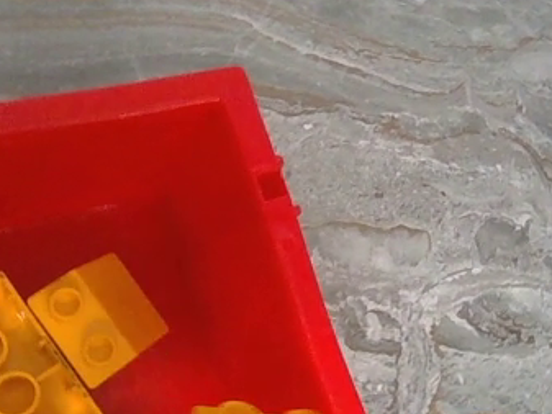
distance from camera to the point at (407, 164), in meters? 0.281
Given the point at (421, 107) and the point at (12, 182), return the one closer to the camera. point at (12, 182)
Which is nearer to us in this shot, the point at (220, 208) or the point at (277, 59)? point at (220, 208)
